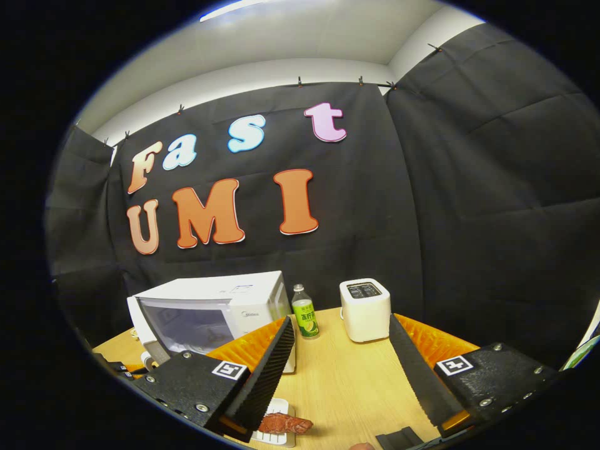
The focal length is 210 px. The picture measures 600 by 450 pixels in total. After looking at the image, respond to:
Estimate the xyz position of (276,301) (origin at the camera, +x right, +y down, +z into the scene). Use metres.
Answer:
(-0.059, 0.194, 0.420)

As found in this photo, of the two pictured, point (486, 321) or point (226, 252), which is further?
point (226, 252)

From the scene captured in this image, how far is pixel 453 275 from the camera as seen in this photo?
621 millimetres

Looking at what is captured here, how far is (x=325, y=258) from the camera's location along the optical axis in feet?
2.740

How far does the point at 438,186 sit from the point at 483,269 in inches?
17.72

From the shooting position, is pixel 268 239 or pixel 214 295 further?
pixel 268 239

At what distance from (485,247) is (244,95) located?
56.70 inches

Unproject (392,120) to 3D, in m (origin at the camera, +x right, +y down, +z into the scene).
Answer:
(0.487, -0.680, 0.899)

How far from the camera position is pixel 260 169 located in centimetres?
86.8

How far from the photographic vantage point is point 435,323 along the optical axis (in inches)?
26.83

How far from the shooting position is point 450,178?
0.625m

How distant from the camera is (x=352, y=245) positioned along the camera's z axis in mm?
837

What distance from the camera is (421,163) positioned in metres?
0.790

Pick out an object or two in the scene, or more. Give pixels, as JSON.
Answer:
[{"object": "microwave oven", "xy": [210, 312]}, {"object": "wooden table", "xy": [348, 387]}]

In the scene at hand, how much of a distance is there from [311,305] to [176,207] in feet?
2.659

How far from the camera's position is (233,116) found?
0.892m

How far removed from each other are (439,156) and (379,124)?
0.394m

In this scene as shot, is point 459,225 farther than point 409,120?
No
